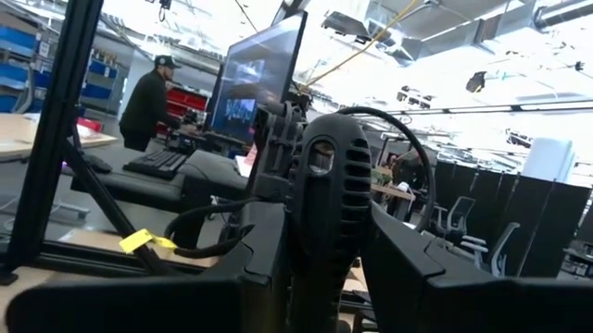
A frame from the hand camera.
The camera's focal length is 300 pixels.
- whether point <254, 55> is farther from the viewer than point <483, 43>
Yes or no?
- No
- closest to cam between point <47, 41> and point <84, 33>?
- Point <84, 33>
- Could you estimate how far point <473, 265> is from the camera? Say it as you would aloud.
- Six centimetres
- Estimate how far from the lens point <392, 191> is. Say it as you would aloud.
- Two hundred eighty-seven centimetres
- How far does the camera sit from point <559, 121>? Say it as you would aloud.
- Four hundred forty-nine centimetres
- How much distance lies between point <84, 33> and point <559, 121>, point to point? Say it as you would aloud.
- Five hundred eighty-seven centimetres
